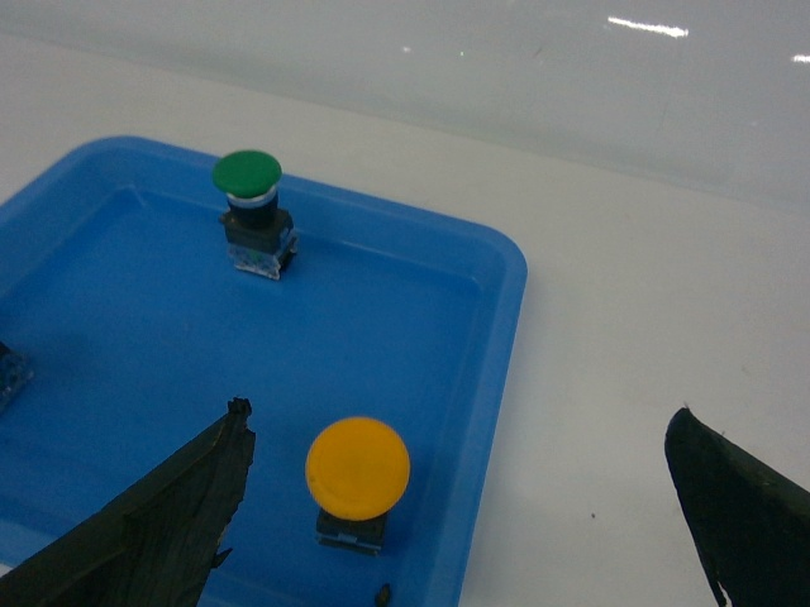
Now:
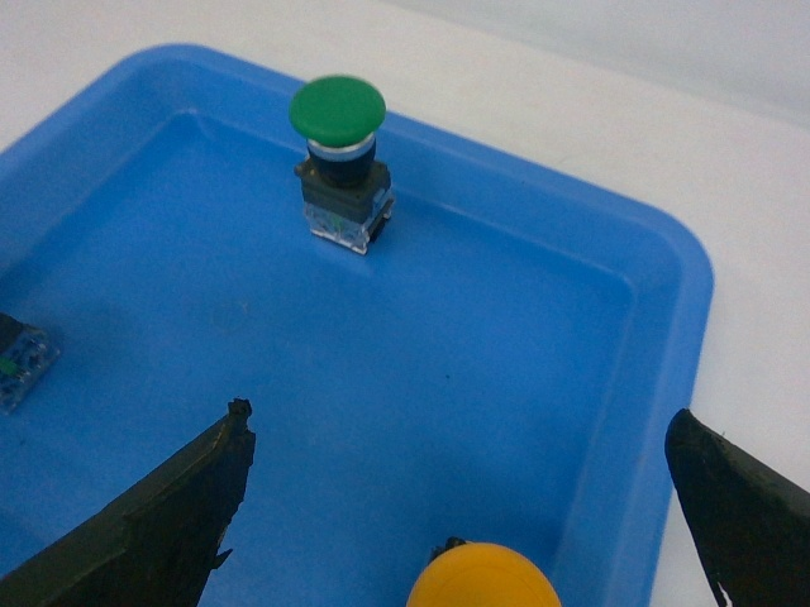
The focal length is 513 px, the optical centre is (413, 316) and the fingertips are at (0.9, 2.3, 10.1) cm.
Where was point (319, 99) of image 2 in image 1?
[232, 165]
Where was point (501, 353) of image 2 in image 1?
[385, 340]
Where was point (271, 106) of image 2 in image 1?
[197, 179]
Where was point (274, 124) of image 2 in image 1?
[200, 192]
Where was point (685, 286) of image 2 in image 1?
[507, 277]
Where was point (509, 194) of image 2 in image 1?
[384, 227]
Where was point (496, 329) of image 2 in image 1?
[380, 324]
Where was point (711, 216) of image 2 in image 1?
[535, 231]
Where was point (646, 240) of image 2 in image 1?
[482, 250]
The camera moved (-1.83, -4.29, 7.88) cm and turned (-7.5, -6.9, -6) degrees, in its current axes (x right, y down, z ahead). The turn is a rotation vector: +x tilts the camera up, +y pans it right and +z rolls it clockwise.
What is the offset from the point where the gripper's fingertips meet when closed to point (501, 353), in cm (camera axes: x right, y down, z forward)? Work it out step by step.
In image 1: (385, 340)
Lens distortion: small
Without the rotation = (385, 340) rotated by (7.5, 6.9, 6) degrees = (448, 273)
Disparity in y = 273 - 353 = -80 px
Pixels from centre = 273 - 316 = -43 px
Depth = (focal length * move down - pixels from centre * move ahead) / disparity = (513 * (-4.29) - (-43) * 7.88) / (-80) = (-2200.77 - (-338.84)) / (-80) = -1861.93 / (-80) = 23.3 cm
Right of the camera = (x - centre x) * depth / focal length = (501 - 413) * 23.3 / 513 = 4.0 cm
Down from the camera = (y - centre y) * depth / focal length = (353 - 316) * 23.3 / 513 = 1.7 cm
From the fingertips = (right, down, depth) - fingertips = (4.0, 1.7, 23.3) - (0.9, 2.3, 10.1) = (3.1, -0.6, 13.2) cm
Between the fingers? no
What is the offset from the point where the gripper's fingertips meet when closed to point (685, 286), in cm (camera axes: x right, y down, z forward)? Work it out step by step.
In image 1: (507, 277)
Lens distortion: small
Without the rotation = (507, 277) rotated by (7.5, 6.9, 6) degrees = (582, 220)
Disparity in x = 582 - 685 = -103 px
Pixels from centre = 582 - 413 = 169 px
Depth = (focal length * move right - pixels from centre * move ahead) / disparity = (513 * (-1.83) - 169 * 7.88) / (-103) = (-938.79 - 1331.72) / (-103) = -2270.51 / (-103) = 22.0 cm
Right of the camera = (x - centre x) * depth / focal length = (685 - 413) * 22.0 / 513 = 11.7 cm
Down from the camera = (y - centre y) * depth / focal length = (286 - 316) * 22.0 / 513 = -1.3 cm
From the fingertips = (right, down, depth) - fingertips = (11.7, -1.3, 22.0) - (0.9, 2.3, 10.1) = (10.8, -3.6, 11.9) cm
Between the fingers? no
